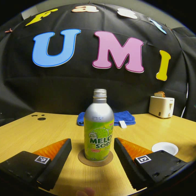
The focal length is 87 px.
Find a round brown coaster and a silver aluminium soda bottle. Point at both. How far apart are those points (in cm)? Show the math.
Round brown coaster: at (95, 164), depth ≈ 15.1 cm
Silver aluminium soda bottle: at (99, 128), depth ≈ 14.3 cm
Gap in the image plane ≈ 11.5 cm
Depth gap = 15.1 - 14.3 = 0.8 cm
Distance = √(gap in the image plane² + depth gap²) = √(11.5² + 0.8²) = 11.5 cm
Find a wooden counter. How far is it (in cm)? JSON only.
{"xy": [27, 136], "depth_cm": 24.1}
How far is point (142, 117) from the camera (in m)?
0.497
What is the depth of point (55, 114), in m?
0.533
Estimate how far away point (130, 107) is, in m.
0.552
